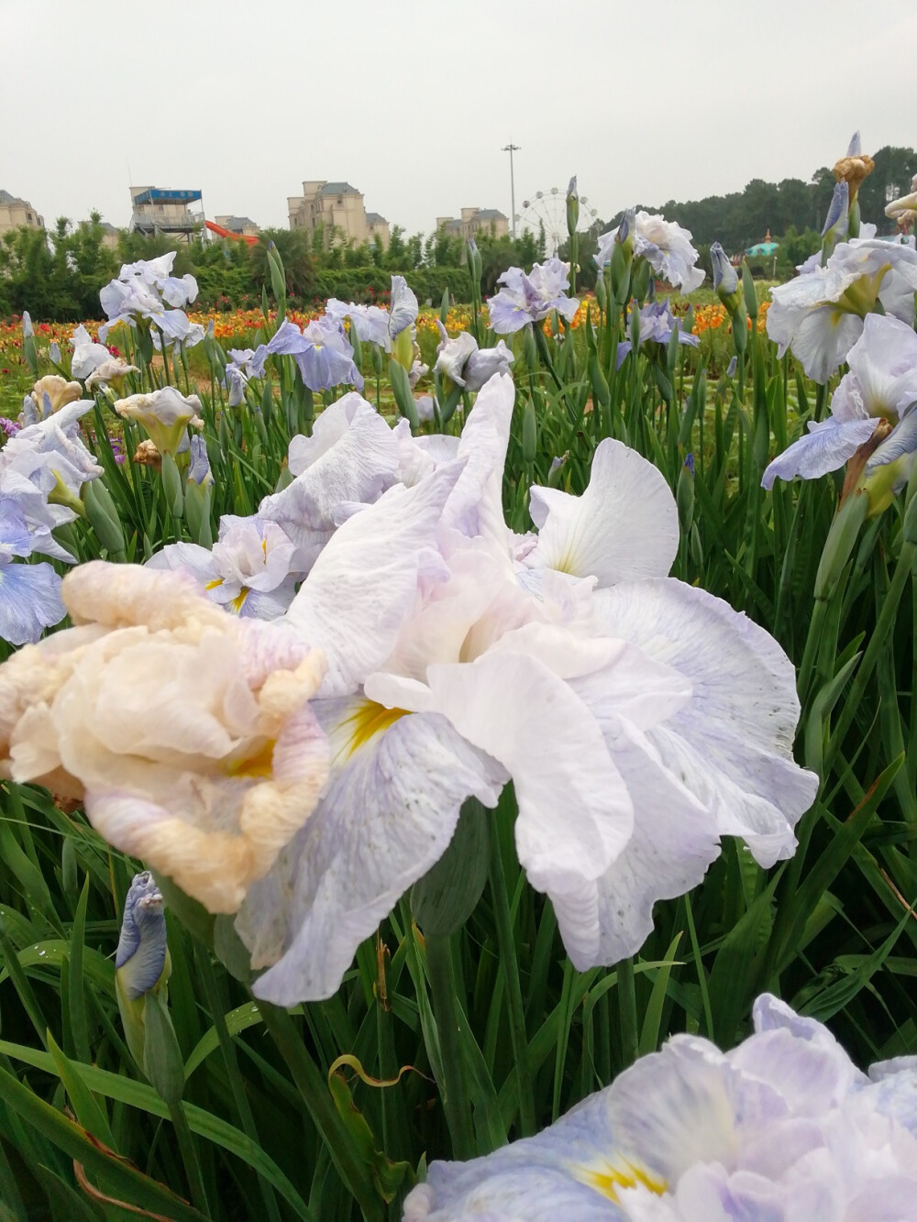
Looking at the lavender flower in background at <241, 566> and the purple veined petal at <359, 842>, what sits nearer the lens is the purple veined petal.
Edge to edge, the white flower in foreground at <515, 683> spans 16.0 cm.
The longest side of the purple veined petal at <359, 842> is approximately 8.5 cm.
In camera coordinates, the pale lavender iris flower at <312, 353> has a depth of 116.4 cm.
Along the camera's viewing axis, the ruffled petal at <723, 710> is 35.4 cm out.
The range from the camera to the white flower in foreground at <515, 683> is 30.5 cm.
